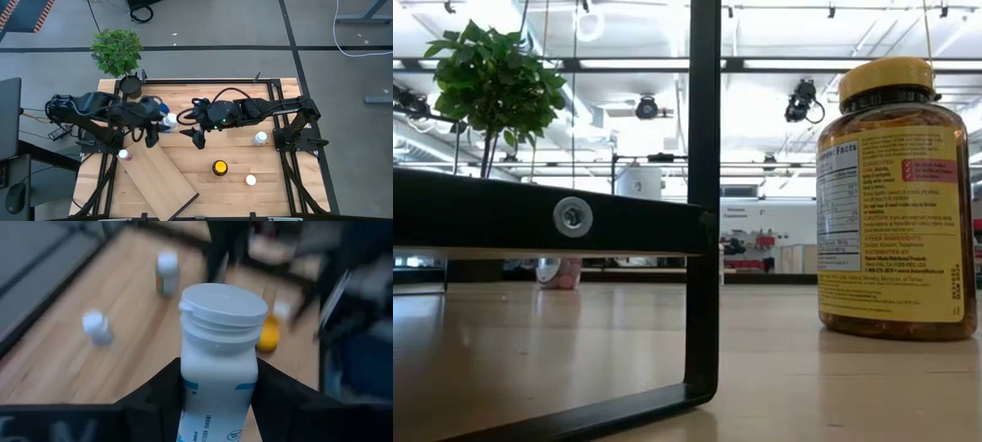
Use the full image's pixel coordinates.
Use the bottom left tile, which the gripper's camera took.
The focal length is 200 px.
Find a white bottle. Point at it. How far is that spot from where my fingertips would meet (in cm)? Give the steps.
Where the fingertips would meet: at (216, 368), depth ~ 11.0 cm
White bottle: at (219, 362), depth ~ 8.5 cm
Ahead = object depth - fingertip depth = 8.5 - 11.0 = -2.5 cm
Right of the fingertips ~ -0.1 cm
Down from the fingertips ~ -0.7 cm
Total distance = sqrt(ahead**2 + right**2 + down**2) = sqrt((-2.5)**2 + (-0.1)**2 + (-0.7)**2) = 2.6 cm
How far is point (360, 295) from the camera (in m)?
0.70
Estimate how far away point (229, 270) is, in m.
0.68
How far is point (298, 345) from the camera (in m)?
0.58
